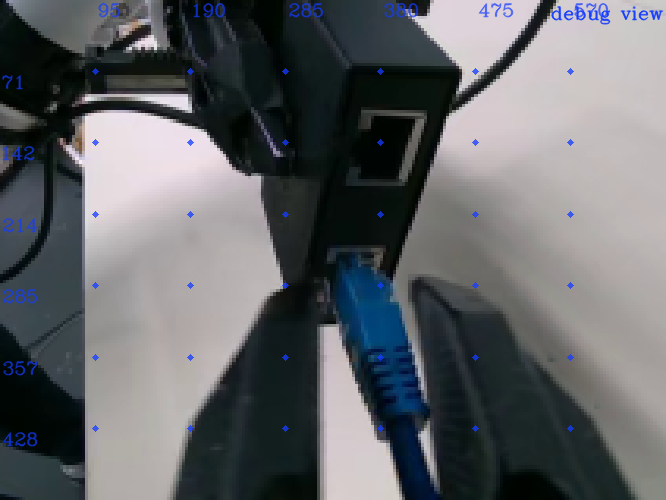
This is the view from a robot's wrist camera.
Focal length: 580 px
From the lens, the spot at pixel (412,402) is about 0.08m away.
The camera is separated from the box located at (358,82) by 0.10m.
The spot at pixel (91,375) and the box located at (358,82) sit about 0.25m from each other.
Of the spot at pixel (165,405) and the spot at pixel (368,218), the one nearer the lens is the spot at pixel (368,218).
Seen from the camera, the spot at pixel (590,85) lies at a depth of 0.31m.
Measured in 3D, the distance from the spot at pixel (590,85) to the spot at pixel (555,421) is 0.29m.
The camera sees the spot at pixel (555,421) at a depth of 0.06m.
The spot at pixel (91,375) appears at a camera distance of 0.29m.
